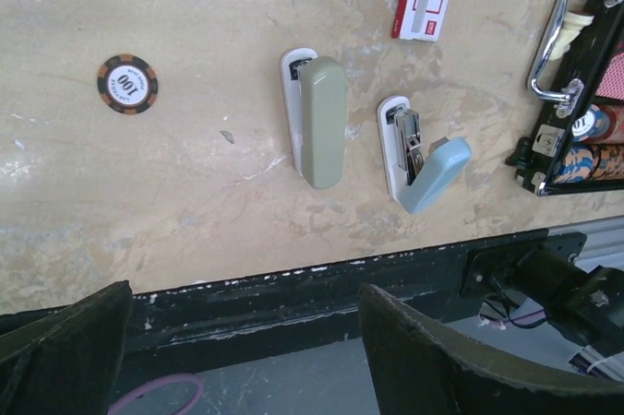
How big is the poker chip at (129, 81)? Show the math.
True size ≈ 3.9 cm
Endpoints: (107, 104), (147, 64)
Apparent size = √((147 - 107)² + (104 - 64)²) = 57 px
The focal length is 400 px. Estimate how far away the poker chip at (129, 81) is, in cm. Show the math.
Distance from the camera = focal length · true size / apparent size = 400 · 3.9 / 57 = 27.4 cm
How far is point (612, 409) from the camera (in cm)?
4.5
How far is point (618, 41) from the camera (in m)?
0.348
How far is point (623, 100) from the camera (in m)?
0.412
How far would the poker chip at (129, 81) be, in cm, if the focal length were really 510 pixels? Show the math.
Distance from the camera = focal length · true size / apparent size = 510 · 3.9 / 57 = 34.9 cm
